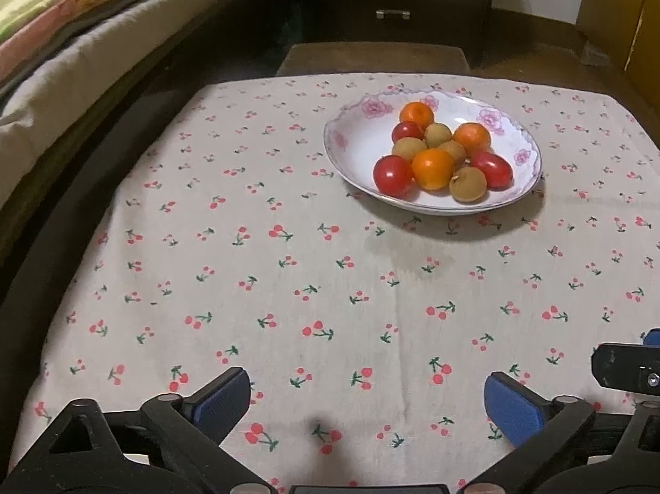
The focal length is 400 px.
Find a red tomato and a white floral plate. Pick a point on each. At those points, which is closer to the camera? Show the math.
Red tomato: pixel (392, 171), depth ≈ 28.9 cm
White floral plate: pixel (357, 135), depth ≈ 34.5 cm
Depths: 28.9 < 34.5
Closer: red tomato
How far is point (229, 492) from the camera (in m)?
0.061
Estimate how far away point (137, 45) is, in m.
0.322
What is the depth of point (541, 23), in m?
1.185
